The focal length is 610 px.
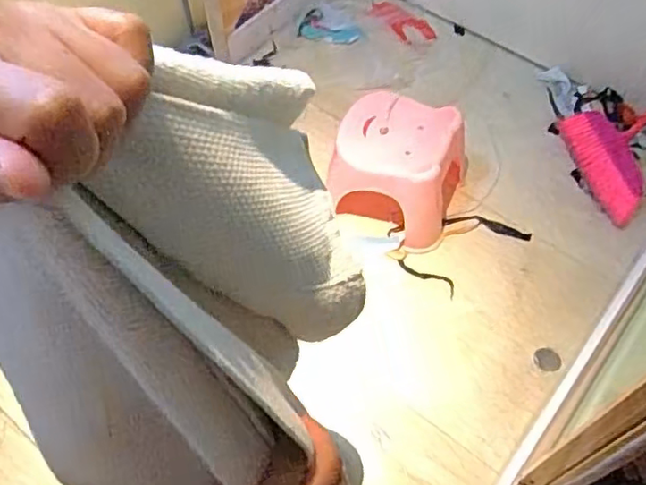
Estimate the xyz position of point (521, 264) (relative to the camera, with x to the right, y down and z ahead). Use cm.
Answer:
(49.2, 5.4, 150.1)

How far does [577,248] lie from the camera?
1492mm

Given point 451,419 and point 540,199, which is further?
point 540,199

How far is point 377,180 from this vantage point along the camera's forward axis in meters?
1.416

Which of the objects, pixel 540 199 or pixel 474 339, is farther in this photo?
pixel 540 199

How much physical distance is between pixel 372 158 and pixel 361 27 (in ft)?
2.566

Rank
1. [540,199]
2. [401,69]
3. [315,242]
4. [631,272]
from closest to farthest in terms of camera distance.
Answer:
[315,242], [631,272], [540,199], [401,69]

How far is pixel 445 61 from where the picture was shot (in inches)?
73.34

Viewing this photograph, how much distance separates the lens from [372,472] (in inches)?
49.84

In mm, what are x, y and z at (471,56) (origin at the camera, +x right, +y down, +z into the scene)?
(467, -583, 1915)

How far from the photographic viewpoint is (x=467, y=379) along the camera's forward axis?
1364 millimetres

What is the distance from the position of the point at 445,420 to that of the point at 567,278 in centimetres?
46.2

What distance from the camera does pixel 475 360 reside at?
1.388 metres

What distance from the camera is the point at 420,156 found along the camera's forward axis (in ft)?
4.639

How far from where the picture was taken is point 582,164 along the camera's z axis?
1660mm

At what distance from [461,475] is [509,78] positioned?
1.228 m

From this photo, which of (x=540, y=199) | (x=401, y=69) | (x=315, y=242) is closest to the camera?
(x=315, y=242)

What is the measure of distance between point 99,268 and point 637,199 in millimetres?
1618

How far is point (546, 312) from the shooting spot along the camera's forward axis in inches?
56.15

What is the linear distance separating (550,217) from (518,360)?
15.92 inches

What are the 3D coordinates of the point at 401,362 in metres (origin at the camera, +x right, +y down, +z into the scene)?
(0.181, 0.276, 1.391)

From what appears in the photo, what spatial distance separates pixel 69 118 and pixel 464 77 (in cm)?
180.6

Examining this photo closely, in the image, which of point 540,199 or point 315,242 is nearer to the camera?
point 315,242
